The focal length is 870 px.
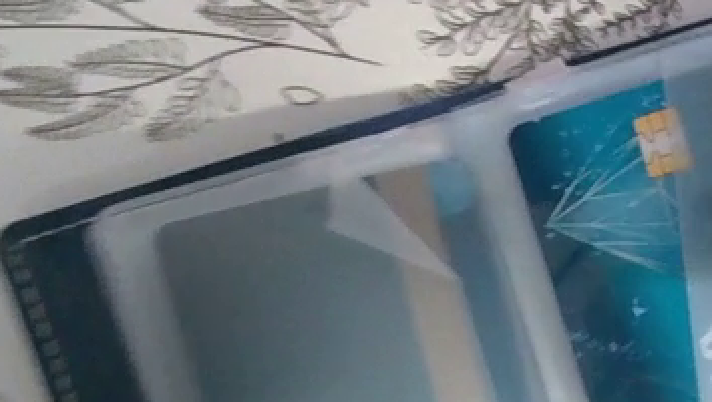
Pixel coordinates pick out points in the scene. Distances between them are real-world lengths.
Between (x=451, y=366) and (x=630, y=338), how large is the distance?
32 mm

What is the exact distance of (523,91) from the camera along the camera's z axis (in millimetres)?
155

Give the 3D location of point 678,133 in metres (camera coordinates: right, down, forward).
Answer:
(0.057, -0.012, 0.149)

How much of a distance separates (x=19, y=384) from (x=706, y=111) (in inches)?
4.97

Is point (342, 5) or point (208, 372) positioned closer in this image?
point (208, 372)

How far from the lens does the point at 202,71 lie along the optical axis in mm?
155

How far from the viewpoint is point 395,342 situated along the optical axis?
0.142 m

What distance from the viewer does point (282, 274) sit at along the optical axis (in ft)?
0.459

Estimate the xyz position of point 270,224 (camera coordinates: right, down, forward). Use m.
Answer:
(-0.013, 0.004, 0.140)

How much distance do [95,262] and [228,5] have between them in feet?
0.161

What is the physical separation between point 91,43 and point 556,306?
8.9cm

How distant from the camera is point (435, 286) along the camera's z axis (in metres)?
0.144

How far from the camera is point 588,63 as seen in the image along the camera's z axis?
0.528 feet

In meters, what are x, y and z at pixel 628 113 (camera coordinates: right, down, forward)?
(0.047, -0.015, 0.148)

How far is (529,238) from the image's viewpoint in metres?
0.146

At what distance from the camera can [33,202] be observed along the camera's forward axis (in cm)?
15.1

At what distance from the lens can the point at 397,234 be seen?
14.4 centimetres

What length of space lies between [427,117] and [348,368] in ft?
0.149

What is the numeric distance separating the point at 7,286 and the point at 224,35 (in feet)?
0.180
